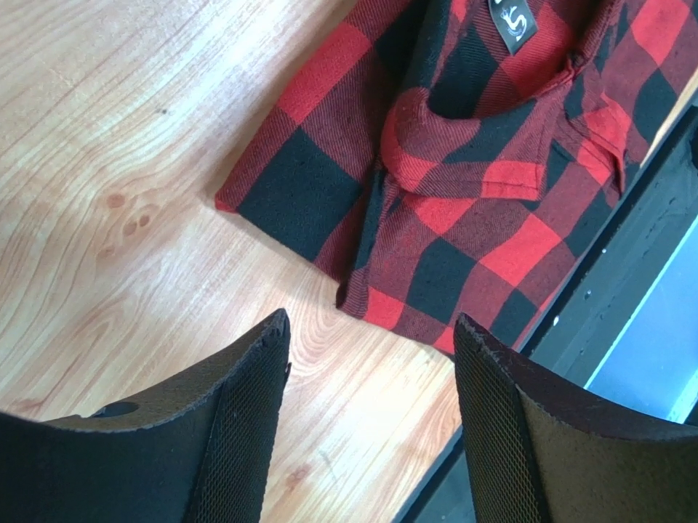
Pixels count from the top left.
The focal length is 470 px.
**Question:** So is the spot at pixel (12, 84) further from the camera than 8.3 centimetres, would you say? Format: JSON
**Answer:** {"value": true}

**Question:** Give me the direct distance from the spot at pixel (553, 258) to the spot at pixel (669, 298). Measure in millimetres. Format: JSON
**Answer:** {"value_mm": 325}

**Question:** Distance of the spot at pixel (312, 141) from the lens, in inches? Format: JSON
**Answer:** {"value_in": 7.2}

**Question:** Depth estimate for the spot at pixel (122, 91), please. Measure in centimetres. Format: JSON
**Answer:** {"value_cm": 15.3}

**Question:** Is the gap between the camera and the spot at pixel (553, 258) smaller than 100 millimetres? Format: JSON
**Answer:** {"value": false}

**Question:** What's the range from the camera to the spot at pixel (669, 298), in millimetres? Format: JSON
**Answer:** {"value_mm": 498}

